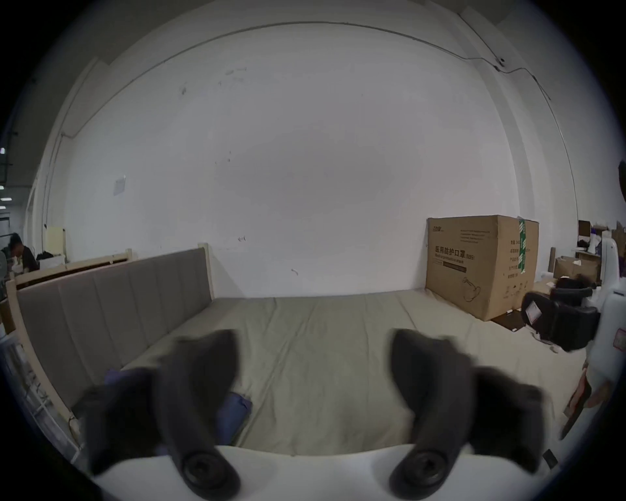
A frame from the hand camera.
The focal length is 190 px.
The estimated depth of pixel (408,154) from the camera is 42.2 inches.
The estimated depth of pixel (238,239) from the camera is 44.3 inches.
The estimated depth of pixel (154,239) from the camera is 43.7 inches.
